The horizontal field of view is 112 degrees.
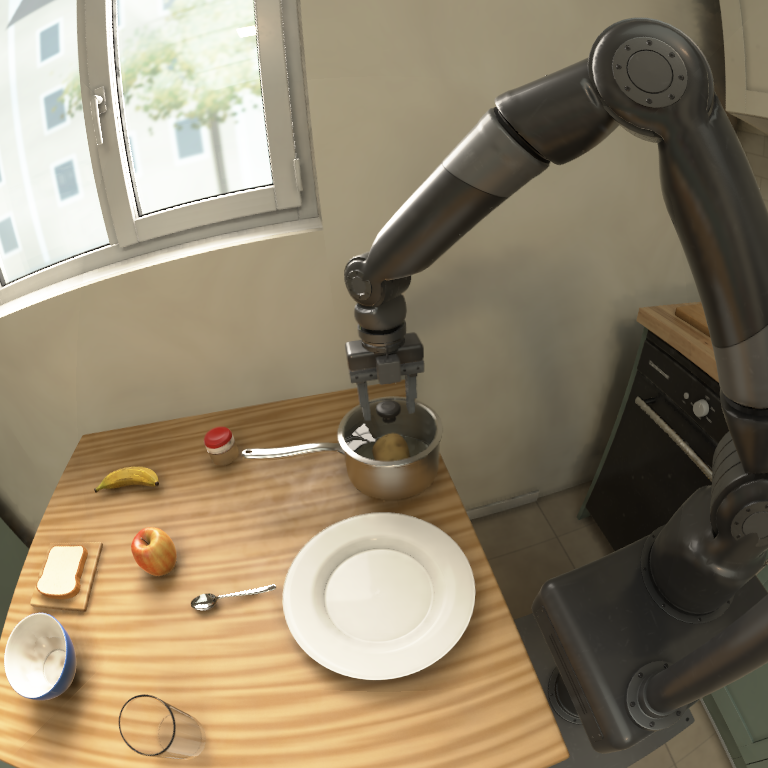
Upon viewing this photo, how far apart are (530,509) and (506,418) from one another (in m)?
0.522

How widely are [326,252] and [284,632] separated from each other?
721 millimetres

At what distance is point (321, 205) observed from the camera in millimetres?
749

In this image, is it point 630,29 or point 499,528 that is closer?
point 630,29

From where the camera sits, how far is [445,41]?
58.6 cm

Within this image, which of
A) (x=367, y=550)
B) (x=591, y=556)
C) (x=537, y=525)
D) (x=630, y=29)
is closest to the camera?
(x=630, y=29)

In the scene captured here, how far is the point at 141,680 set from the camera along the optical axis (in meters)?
0.369

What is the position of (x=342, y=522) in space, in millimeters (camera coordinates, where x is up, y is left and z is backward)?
(-219, 66, -590)

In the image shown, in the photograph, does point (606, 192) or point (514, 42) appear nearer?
point (514, 42)

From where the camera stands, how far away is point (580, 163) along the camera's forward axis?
2.565 feet

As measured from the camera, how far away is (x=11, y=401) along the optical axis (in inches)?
31.13

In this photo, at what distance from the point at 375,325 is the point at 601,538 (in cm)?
134.5

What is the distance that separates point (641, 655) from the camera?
1.032ft

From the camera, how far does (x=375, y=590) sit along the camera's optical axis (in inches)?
19.93

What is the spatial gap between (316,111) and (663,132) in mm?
659

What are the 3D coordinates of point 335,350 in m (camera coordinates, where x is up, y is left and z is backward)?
(0.081, 0.118, -0.945)

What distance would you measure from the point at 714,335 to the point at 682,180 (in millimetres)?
140

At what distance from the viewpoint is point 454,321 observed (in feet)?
3.170

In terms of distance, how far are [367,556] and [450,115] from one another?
85.4cm

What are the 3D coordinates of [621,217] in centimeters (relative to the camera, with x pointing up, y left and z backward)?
(46.2, -65.9, -88.1)

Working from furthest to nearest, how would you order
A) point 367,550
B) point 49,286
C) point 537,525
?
point 537,525 → point 49,286 → point 367,550

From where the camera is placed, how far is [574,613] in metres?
0.384
